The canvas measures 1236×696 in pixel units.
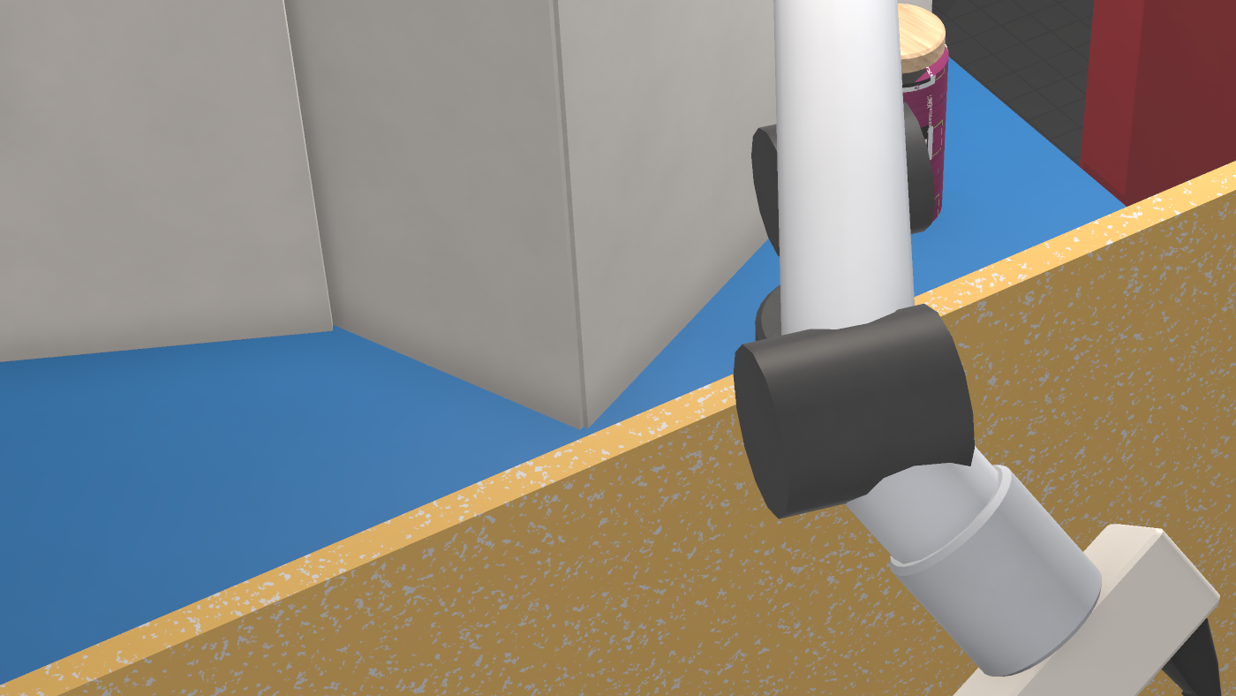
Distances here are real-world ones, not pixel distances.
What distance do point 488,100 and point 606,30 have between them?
0.08 meters

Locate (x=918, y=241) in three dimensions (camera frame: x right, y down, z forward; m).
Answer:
(0.207, -0.073, 1.865)

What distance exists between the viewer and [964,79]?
2.00 m

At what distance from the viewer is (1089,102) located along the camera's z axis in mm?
2500

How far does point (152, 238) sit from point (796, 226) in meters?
0.58

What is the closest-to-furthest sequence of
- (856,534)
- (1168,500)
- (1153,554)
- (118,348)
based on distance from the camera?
1. (1153,554)
2. (856,534)
3. (1168,500)
4. (118,348)

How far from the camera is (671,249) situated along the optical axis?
175.2cm

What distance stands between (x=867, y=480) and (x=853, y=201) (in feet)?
0.47

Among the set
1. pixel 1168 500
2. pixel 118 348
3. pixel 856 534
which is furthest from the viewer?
pixel 118 348

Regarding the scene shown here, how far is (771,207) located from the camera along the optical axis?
1681 millimetres

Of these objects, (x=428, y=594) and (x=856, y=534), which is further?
(x=856, y=534)

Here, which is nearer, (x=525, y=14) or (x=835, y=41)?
(x=835, y=41)

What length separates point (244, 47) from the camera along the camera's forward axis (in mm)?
1661

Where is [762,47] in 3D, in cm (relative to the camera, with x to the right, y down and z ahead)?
(9.4, -19.6, 176.3)

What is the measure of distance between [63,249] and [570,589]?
0.54m

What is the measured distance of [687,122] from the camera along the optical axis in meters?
1.71

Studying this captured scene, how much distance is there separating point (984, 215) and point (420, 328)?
16.08 inches

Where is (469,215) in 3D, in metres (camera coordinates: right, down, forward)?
(-0.092, -0.082, 1.674)

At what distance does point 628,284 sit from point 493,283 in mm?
87

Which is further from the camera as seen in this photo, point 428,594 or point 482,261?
point 482,261

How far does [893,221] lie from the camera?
4.301ft

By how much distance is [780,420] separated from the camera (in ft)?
4.04

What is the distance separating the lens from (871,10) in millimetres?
1379
